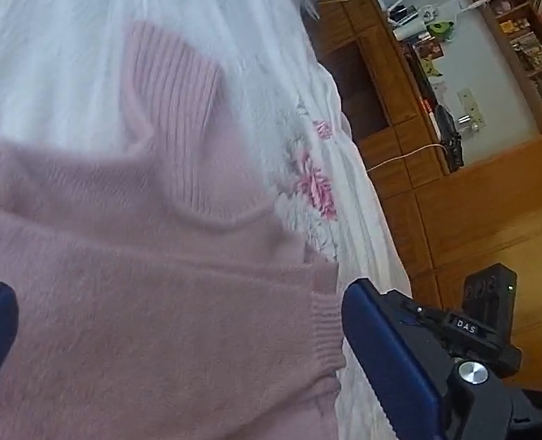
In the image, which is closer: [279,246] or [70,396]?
[70,396]

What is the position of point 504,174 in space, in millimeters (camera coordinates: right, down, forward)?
(1037, -155, 1700)

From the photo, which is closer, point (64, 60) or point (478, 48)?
point (64, 60)

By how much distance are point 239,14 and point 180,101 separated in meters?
0.361

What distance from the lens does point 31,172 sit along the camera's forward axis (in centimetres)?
19.7

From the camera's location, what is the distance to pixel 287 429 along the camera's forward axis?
14.34 inches

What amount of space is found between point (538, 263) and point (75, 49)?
1860 millimetres

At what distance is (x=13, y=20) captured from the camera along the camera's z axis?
222 mm

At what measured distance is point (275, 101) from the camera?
1.790 feet

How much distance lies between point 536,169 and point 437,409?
6.339 ft

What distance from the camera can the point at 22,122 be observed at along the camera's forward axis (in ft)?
0.715

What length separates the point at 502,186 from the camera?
169.8cm

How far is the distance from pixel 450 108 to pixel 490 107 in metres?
0.258

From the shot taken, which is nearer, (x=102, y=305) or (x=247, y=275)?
(x=102, y=305)

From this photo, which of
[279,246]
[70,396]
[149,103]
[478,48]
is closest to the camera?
[70,396]

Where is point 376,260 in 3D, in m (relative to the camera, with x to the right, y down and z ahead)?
(0.192, 0.075, 0.770)

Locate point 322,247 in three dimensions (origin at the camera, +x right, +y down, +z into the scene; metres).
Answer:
(0.066, 0.036, 0.551)

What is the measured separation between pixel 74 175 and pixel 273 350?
0.765ft

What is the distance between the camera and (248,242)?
1.235ft

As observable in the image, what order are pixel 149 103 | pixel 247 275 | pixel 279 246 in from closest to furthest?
pixel 149 103 → pixel 247 275 → pixel 279 246

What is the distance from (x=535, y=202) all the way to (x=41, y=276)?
6.239 feet

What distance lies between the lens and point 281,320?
1.295ft

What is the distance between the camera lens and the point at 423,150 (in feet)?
6.256
